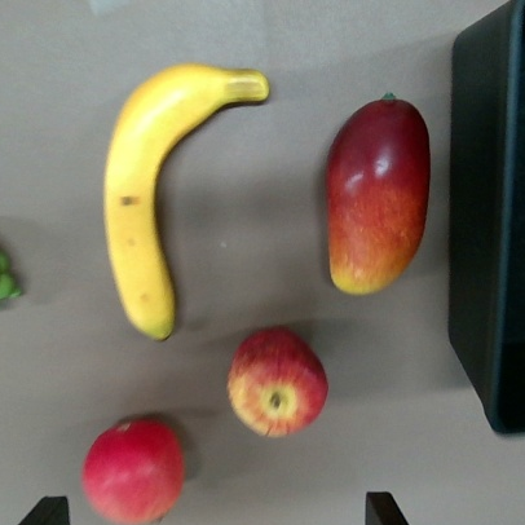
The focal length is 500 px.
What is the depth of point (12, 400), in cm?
41.1
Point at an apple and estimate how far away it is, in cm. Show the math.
Location: (278, 384)
Edges: (239, 347), (313, 421)
Size in the image = √((313 − 239)² + (421 − 347)²) = 105 px
Actual size ≈ 7.3 cm
Depth = focal length × actual size ÷ size in the image = 500 × 7.3 ÷ 105 = 34.8 cm
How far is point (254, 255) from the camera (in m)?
0.360
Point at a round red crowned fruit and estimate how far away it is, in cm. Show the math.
Location: (135, 464)
Edges: (123, 422), (143, 523)
Size in the image = √((143 − 123)² + (523 − 422)²) = 103 px
Actual size ≈ 7.7 cm
Depth = focal length × actual size ÷ size in the image = 500 × 7.7 ÷ 103 = 37.4 cm
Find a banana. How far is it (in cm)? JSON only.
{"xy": [175, 100], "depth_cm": 28.8}
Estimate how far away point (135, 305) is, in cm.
34.1
